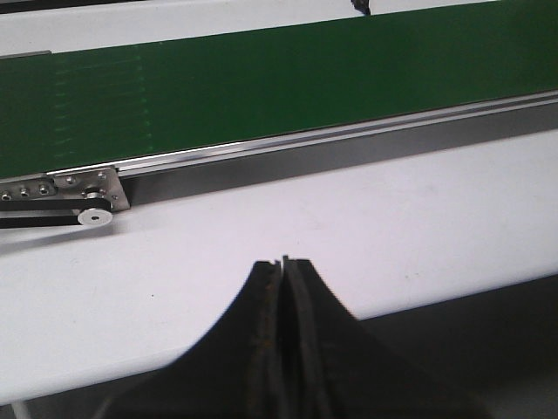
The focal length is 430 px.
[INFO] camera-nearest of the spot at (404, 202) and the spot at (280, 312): the spot at (280, 312)
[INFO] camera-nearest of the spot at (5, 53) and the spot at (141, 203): the spot at (141, 203)
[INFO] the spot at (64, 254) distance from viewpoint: 15in
